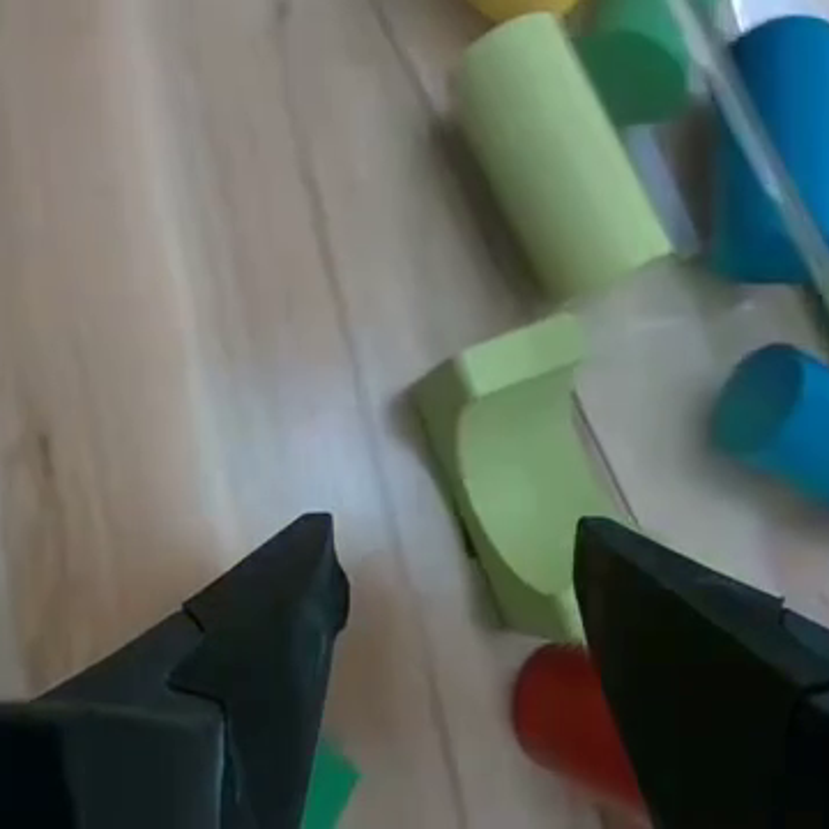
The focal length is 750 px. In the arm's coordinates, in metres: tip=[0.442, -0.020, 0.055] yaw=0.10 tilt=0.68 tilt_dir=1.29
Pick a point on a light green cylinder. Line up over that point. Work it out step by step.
Light green cylinder: at (530, 113)
Spot straight below the gripper: (367, 568)
Gap right in the picture: about 0.028 m
Gap up in the picture: about 0.098 m
Picture right, in the arm's axes = (cos(yaw), sin(yaw)) = (cos(0.10), sin(0.10)) = (0.995, 0.100)
Picture up, in the arm's axes = (-sin(yaw), cos(yaw)) = (-0.100, 0.995)
Move = gap right * picture right + gap up * picture up = 0.028 * (0.995, 0.100) + 0.098 * (-0.100, 0.995) = (0.018, 0.100) m
Target = tip + move = (0.442, -0.020) + (0.018, 0.100) = (0.460, 0.080) m
Distance to move = sqrt(0.018^2 + 0.100^2) = 0.102 m
Lined up to begin with (within 0.02 m)? 0.102 >= 0.02, so no
